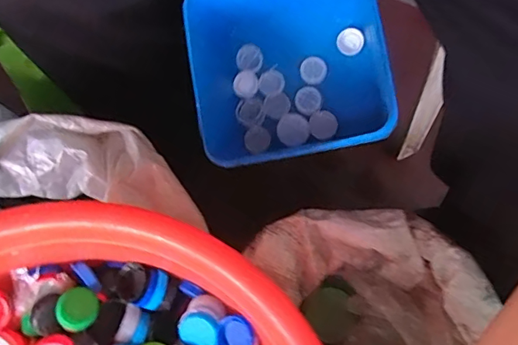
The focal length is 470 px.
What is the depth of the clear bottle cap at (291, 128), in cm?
55.0
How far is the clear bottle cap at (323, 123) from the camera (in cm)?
53.4
